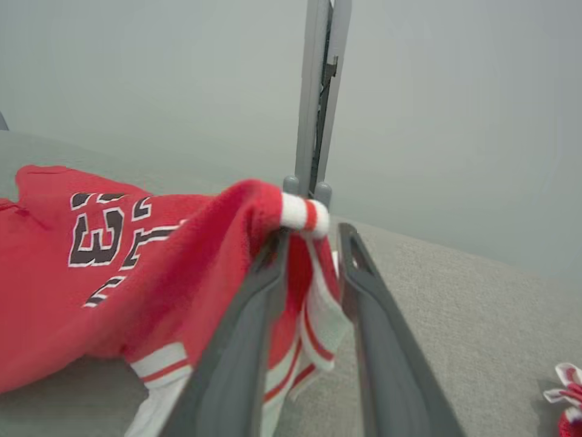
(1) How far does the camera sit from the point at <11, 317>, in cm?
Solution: 20.7 cm
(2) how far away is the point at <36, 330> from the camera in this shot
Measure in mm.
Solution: 196 mm
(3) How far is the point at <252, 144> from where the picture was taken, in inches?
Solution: 26.7 in
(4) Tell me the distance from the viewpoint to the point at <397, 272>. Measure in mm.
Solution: 299 mm
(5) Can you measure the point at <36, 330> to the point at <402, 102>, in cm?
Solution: 57.0 cm
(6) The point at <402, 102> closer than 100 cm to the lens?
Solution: yes
